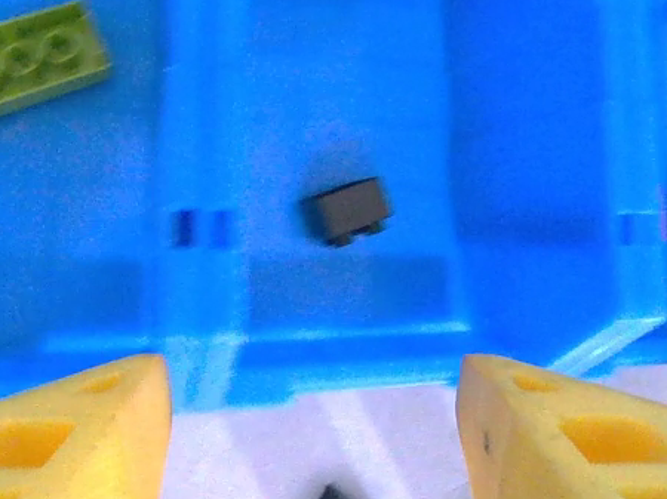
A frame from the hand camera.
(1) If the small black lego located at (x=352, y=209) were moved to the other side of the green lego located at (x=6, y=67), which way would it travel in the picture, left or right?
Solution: Left.
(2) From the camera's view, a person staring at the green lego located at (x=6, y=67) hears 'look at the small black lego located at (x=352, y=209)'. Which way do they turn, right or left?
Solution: Right.
